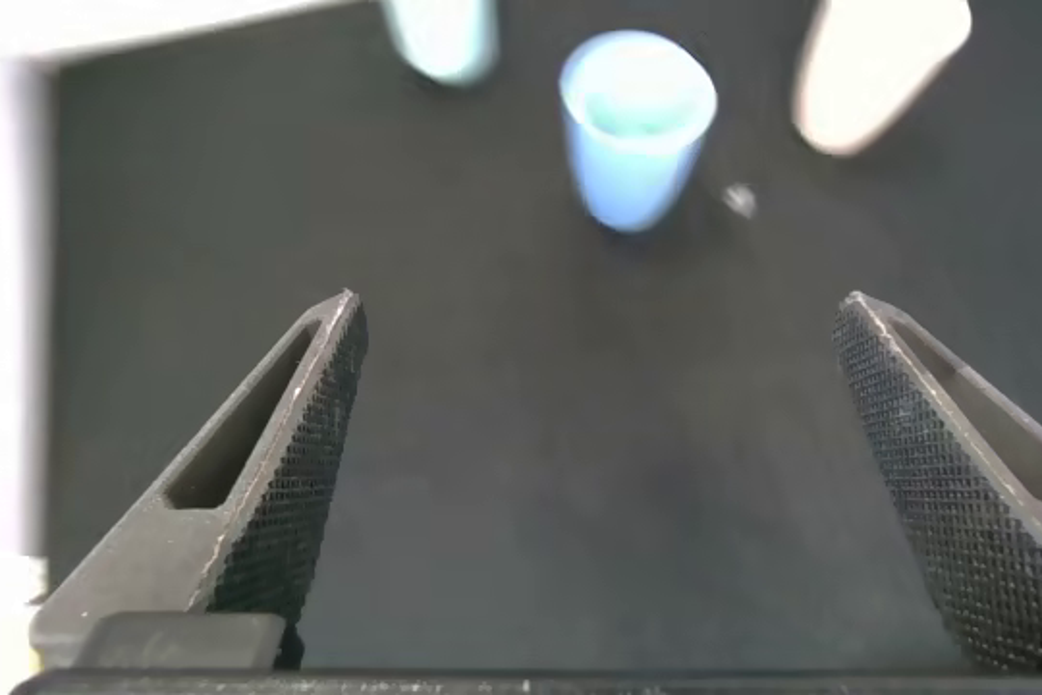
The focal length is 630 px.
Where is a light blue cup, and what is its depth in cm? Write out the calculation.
Location: (633, 83)
Opposite edges: (568, 131), (705, 131)
Apparent size = 705 - 568 = 137 px
Physical size: about 7.3 cm
Depth = focal length * physical size / apparent size = 630 * 7.3 / 137 = 33.6 cm
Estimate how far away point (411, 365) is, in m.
0.390
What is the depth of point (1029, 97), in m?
0.451
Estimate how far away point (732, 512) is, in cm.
35.8
